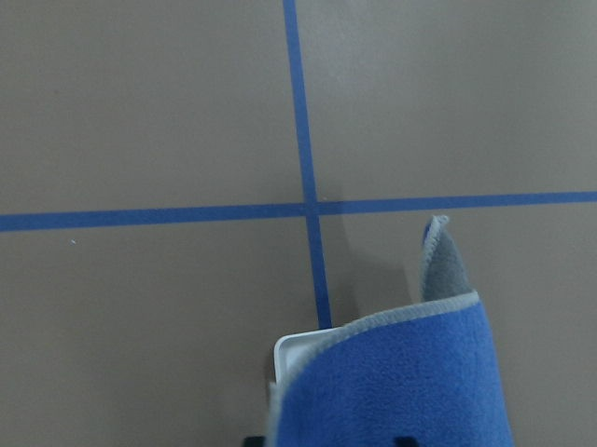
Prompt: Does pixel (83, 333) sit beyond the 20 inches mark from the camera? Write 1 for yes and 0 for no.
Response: 0

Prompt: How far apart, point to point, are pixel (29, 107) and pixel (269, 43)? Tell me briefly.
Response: About 6.6 inches, straight-line.

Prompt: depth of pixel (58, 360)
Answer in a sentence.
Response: The depth is 9.9 inches.

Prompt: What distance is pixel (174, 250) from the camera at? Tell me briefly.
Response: About 11.1 inches.

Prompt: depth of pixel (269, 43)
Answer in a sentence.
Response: The camera is 12.9 inches from pixel (269, 43).

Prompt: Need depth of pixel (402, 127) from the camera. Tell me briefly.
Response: Estimated at 14.0 inches.

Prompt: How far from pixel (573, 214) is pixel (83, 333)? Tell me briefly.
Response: Around 16.4 inches.

